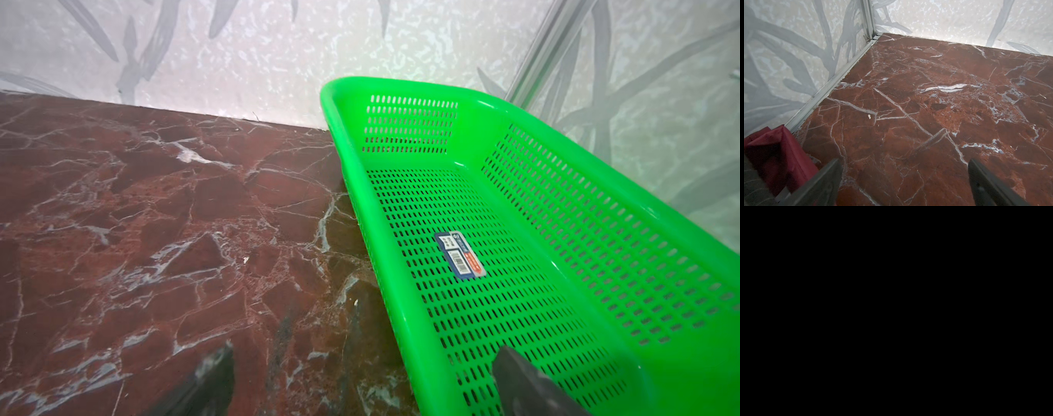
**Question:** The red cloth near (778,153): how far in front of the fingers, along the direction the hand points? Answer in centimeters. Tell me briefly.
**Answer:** Something like 4.6 cm.

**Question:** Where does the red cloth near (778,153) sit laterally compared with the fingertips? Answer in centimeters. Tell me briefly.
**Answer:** Probably 14.9 cm left.

